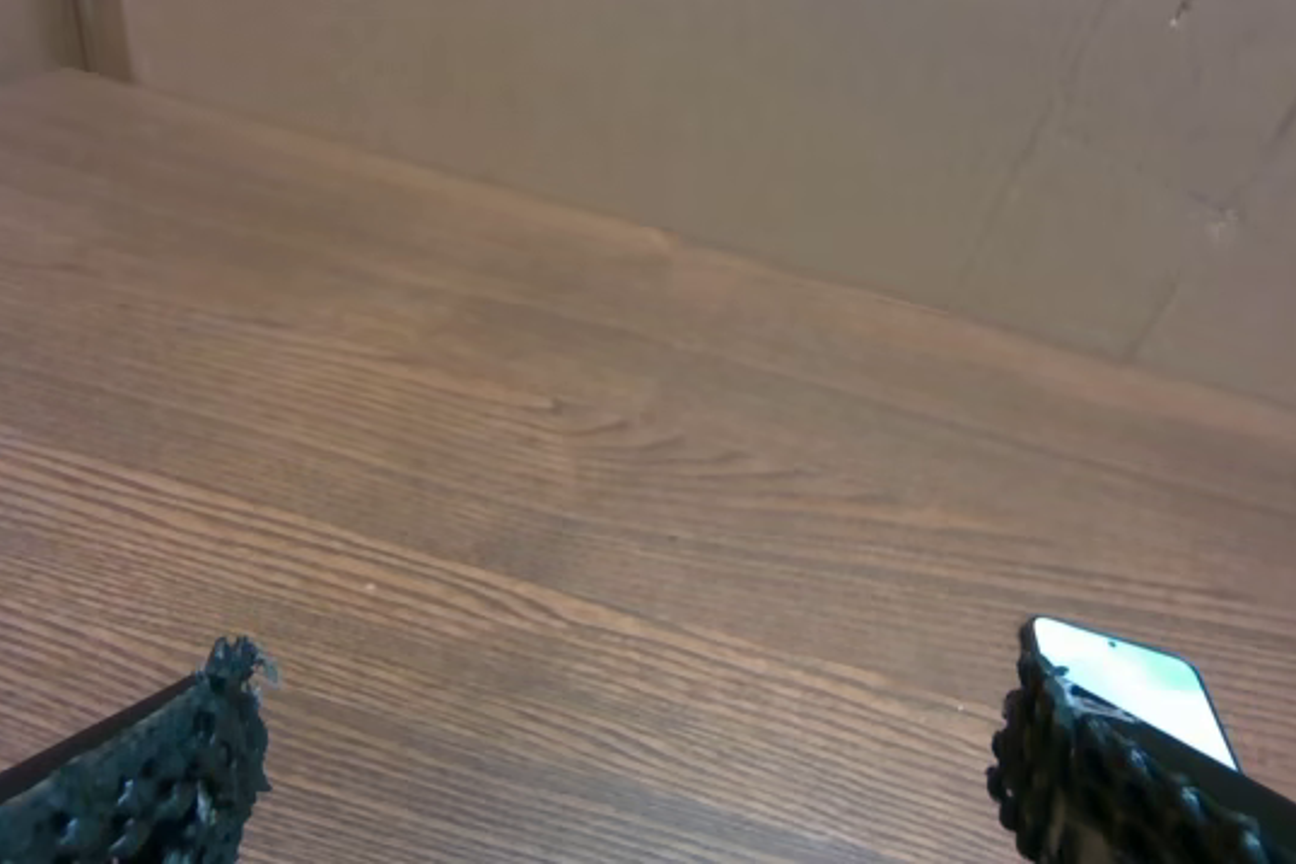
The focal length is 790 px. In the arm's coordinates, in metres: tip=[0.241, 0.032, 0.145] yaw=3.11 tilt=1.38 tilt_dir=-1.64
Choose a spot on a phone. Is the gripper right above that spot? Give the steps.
Phone: at (1147, 681)
Going straight down, the gripper lands: below the image
Error right in the image ≈ 0.253 m
Error up in the image ≈ 0.144 m
Image right, in the arm's axes = (cos(yaw), sin(yaw)) = (cos(3.11), sin(3.11)) = (-1.000, 0.032)
Image up, in the arm's axes = (-sin(yaw), cos(yaw)) = (-0.032, -1.000)
Move = error right * image right + error up * image up = 0.253 * (-1.000, 0.032) + 0.144 * (-0.032, -1.000) = (-0.258, -0.136) m
New position = tip + move = (0.241, 0.032) + (-0.258, -0.136) = (-0.017, -0.104) m
Length of the move = sqrt((-0.258)^2 + (-0.136)^2) = 0.292 m
Lined up (within 0.02 m)? 0.292 >= 0.02, so no
